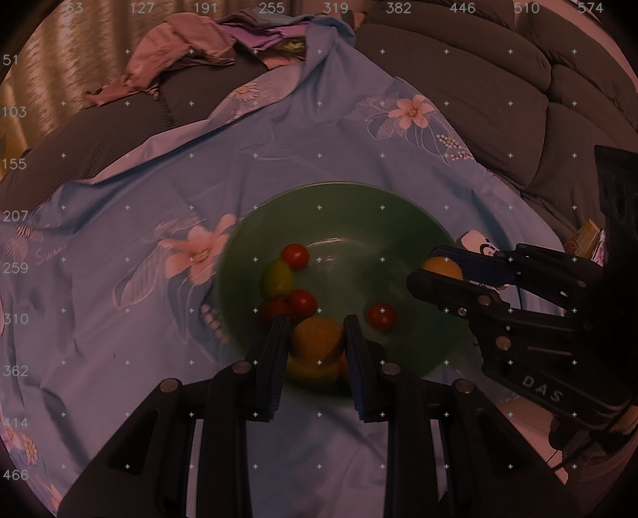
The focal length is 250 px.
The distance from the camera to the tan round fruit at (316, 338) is 10.2 cm.
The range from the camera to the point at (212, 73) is 39.4 cm.
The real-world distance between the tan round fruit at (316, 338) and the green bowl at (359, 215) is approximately 18.2 cm.
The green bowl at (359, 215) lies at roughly 25.9 cm from the camera.
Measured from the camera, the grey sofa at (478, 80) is 43.1 cm away.
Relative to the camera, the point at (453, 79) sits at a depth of 45.5 cm.
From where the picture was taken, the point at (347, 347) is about 10.0 cm away.
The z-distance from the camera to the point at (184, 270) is 22.7 cm.
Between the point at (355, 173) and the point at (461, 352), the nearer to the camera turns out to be the point at (461, 352).
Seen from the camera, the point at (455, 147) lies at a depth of 42.8 cm.
